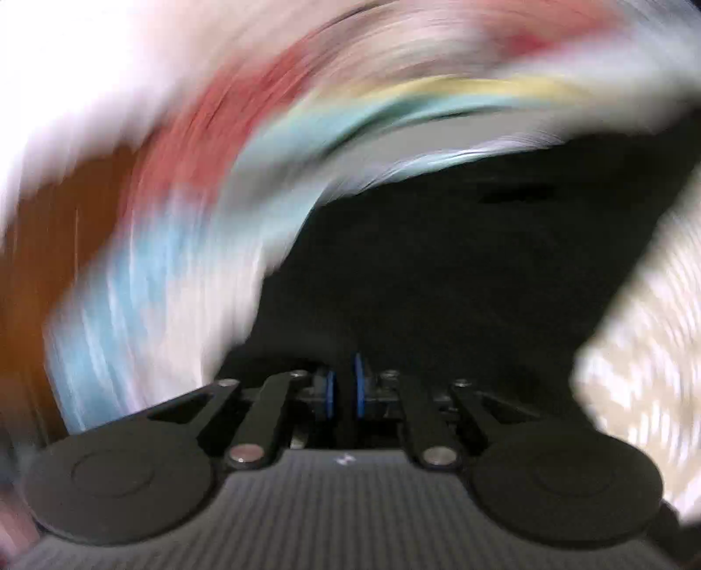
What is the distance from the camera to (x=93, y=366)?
53.8cm

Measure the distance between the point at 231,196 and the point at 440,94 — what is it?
0.534m

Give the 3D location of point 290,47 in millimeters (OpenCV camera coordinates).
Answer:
(-167, -735, 819)

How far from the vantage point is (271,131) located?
2.280 ft

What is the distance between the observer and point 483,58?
1.273 feet

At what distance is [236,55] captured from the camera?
1.127 metres

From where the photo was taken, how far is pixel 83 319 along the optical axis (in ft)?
2.005

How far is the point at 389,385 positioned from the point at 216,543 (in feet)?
0.232

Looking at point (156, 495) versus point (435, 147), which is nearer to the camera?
point (156, 495)

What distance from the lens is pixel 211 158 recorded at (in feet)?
2.654

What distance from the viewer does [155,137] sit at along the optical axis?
975 millimetres

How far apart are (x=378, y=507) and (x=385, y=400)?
0.047 meters

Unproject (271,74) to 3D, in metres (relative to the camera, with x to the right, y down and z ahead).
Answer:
(-0.226, -0.646, 0.849)

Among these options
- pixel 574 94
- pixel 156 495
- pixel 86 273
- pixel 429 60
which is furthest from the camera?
pixel 86 273

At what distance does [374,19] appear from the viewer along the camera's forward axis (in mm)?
611

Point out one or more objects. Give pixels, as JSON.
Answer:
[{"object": "black pants", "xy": [460, 263]}]

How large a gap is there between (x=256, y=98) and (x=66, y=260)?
772mm

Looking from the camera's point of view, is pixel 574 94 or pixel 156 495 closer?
pixel 156 495
